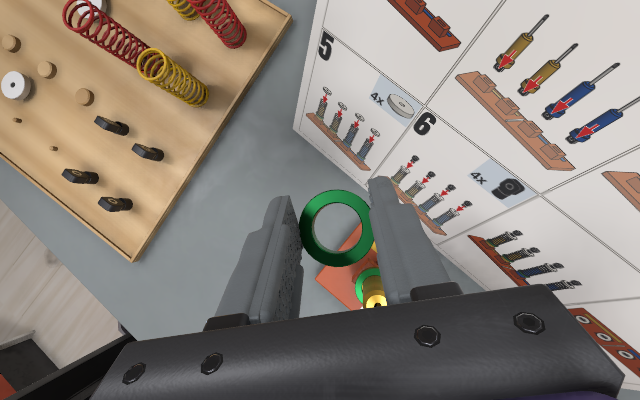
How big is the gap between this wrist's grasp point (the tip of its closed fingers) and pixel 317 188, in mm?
206

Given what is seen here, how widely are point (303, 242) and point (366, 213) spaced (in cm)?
3.5

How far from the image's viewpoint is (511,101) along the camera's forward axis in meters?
0.18

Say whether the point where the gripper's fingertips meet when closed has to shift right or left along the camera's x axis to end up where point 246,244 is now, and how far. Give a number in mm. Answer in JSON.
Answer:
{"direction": "left", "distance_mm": 35}

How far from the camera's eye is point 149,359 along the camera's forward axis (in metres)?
0.07

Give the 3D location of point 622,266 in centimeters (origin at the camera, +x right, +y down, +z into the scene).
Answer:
(20.5, 4.5, 20.5)

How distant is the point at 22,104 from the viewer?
411 millimetres

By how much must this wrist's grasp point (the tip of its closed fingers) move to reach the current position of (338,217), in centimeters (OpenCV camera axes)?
(1.5, 1.5, 20.1)

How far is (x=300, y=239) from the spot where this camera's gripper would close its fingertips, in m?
0.02

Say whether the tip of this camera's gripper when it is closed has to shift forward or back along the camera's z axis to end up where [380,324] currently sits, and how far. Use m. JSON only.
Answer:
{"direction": "back", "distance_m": 0.093}

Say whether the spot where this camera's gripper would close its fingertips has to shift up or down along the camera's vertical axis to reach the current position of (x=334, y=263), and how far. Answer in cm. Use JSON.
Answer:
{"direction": "down", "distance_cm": 2.6}

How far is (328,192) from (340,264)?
36 millimetres

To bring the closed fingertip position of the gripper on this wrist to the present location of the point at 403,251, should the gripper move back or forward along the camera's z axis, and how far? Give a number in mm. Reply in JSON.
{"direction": "back", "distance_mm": 61}

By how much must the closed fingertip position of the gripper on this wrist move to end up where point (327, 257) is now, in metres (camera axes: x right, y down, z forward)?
(-0.003, 0.023, -0.002)

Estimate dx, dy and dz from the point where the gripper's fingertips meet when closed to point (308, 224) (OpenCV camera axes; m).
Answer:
(-0.013, 0.007, 0.000)

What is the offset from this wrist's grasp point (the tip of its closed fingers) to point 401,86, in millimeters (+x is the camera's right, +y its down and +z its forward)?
(53, -89, 70)

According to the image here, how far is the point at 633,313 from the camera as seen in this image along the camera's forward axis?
8.83 inches

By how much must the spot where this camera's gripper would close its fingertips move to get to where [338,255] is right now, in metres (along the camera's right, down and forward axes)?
(0.002, 0.022, -0.002)

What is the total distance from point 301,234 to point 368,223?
34 mm

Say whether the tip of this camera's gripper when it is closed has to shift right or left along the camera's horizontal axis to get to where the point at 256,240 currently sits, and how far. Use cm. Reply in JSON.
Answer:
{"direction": "left", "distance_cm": 3.2}
